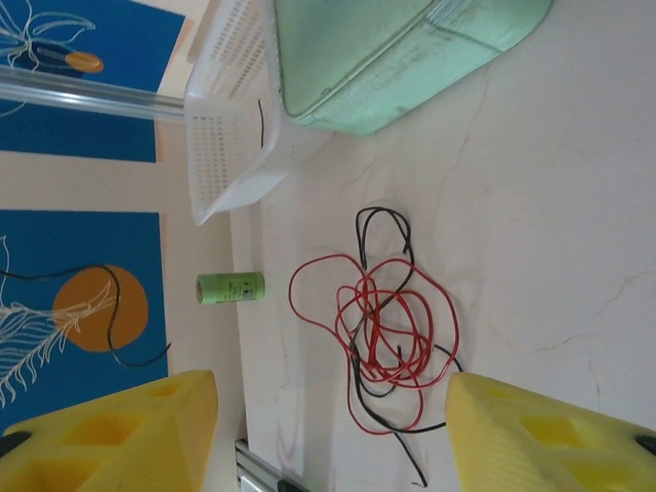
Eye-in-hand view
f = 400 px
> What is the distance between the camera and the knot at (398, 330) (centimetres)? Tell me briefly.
41.9 cm, roughly.
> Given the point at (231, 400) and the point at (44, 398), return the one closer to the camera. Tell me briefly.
The point at (44, 398) is closer to the camera.
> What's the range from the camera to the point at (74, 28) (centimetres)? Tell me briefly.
Depth: 63.7 cm.
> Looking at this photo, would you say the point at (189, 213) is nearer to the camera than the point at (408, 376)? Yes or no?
no
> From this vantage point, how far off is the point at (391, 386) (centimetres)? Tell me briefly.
Roughly 43.5 cm.
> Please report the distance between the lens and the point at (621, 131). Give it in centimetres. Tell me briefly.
Somewhere near 25.0 cm.
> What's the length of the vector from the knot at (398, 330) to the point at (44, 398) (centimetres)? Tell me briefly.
I'd say 64.0 cm.
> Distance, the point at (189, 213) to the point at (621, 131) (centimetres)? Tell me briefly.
Just about 79.0 cm.
